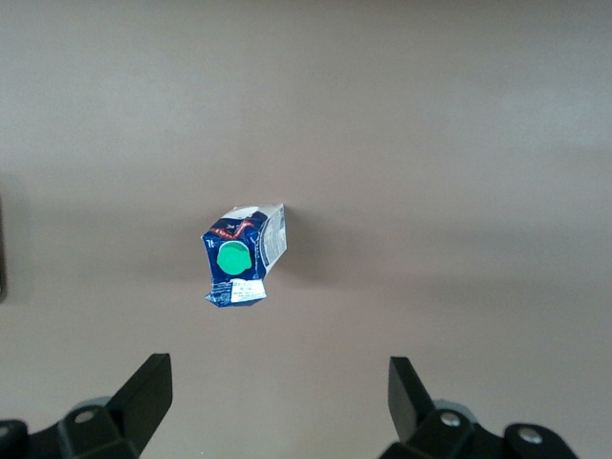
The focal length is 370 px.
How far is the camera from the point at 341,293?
0.571 m

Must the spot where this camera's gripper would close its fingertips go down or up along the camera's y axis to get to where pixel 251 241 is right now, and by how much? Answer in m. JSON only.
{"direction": "up", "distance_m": 0.050}

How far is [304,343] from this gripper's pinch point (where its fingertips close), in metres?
0.447

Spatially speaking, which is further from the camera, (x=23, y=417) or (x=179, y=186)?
(x=23, y=417)

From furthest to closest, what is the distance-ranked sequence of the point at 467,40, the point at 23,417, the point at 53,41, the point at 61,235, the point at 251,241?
the point at 23,417 > the point at 61,235 > the point at 53,41 > the point at 467,40 > the point at 251,241

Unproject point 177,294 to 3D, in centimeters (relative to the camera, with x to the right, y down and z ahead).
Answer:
(-20.9, 10.1, 59.1)

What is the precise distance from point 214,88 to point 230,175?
0.404ft

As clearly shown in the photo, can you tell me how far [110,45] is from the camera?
0.516 metres

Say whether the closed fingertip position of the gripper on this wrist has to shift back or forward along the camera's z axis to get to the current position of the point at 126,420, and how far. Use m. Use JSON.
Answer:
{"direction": "back", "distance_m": 0.050}

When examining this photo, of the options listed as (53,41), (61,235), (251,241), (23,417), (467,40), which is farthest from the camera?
(23,417)

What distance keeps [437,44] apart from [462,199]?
212mm

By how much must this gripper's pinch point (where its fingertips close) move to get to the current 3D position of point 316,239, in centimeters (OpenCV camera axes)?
(2.4, -4.7, 39.2)

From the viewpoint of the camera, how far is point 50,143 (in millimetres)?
552

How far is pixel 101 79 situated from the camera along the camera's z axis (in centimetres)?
52.6

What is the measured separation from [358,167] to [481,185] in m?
0.177

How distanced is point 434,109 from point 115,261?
533 mm

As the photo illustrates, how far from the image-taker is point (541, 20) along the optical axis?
0.473 metres

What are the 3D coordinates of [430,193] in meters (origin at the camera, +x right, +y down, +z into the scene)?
(0.176, -0.054, 0.530)

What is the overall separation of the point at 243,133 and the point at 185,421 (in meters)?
0.500

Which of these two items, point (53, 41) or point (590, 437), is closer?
point (53, 41)

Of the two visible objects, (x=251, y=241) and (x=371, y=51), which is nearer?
(x=251, y=241)

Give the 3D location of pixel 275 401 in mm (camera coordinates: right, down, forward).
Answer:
(-55, 286, 620)

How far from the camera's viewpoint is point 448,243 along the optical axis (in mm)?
544

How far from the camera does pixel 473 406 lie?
0.597 metres

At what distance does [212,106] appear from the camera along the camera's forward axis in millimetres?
524

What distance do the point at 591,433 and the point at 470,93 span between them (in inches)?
22.59

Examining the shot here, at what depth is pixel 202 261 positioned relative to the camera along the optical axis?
1.889 feet
